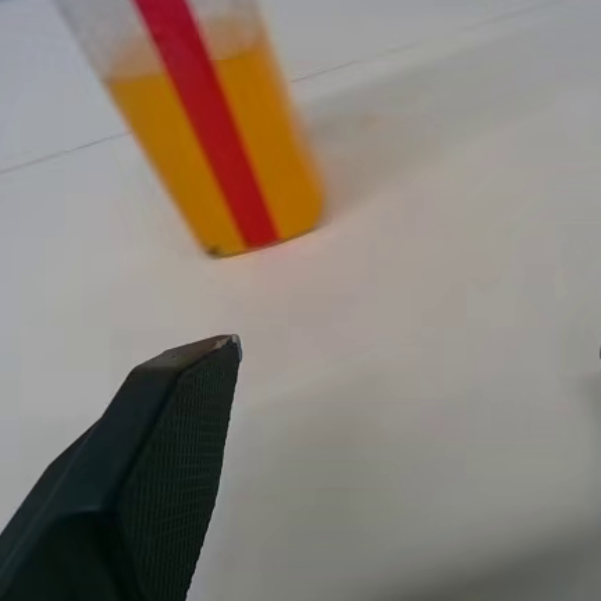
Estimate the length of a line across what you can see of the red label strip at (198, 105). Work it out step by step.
Physical size ≈ 1.1 cm
Opposite edges: (185, 111), (222, 95)
Size in pixels = √((222 − 185)² + (111 − 95)²) = 40 px
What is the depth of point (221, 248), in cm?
17.4
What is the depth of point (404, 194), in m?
0.175
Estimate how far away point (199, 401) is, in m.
0.080
